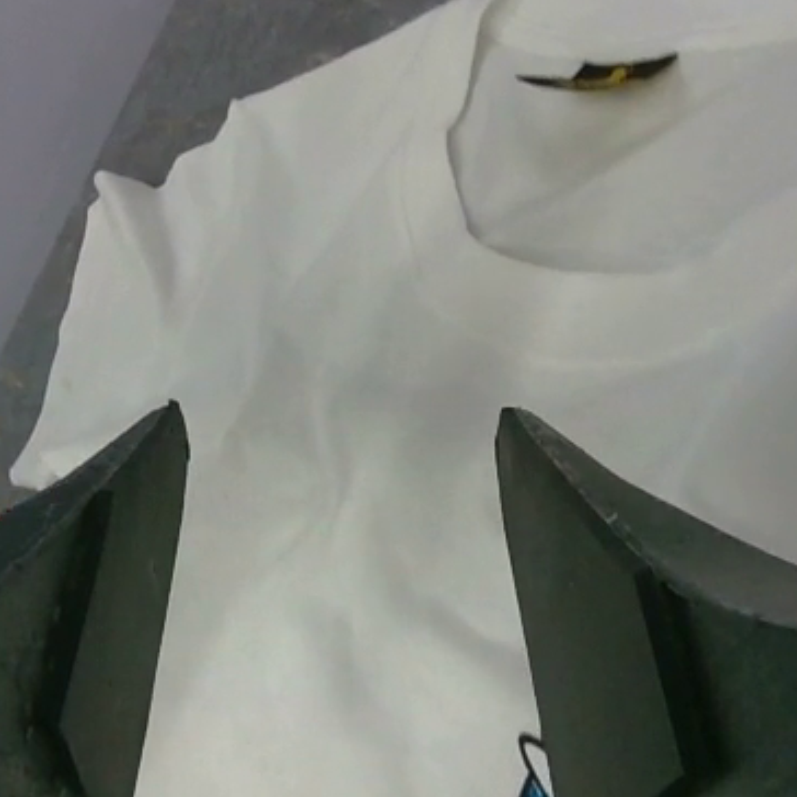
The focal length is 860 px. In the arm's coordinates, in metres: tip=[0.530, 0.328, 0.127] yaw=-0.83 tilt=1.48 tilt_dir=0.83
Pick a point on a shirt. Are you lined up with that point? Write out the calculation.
Shirt: pixel (758, 268)
Spot straight below the gripper: (628, 559)
Gap right in the picture ≈ 0.051 m
Gap up in the picture ≈ 0.060 m
Picture right, in the arm's axes = (cos(yaw), sin(yaw)) = (cos(-0.83), sin(-0.83)) = (0.675, -0.738)
Picture up, in the arm's axes = (-sin(yaw), cos(yaw)) = (0.738, 0.675)
Move = gap right · picture right + gap up · picture up = 0.051 · (0.675, -0.738) + 0.060 · (0.738, 0.675) = (0.079, 0.003) m
Goal = tip + move = (0.530, 0.328) + (0.079, 0.003) = (0.609, 0.331) m
Distance to move = √(0.079² + 0.003²) = 0.079 m
Lined up (within 0.02 m)? 0.079 ≥ 0.02, so no
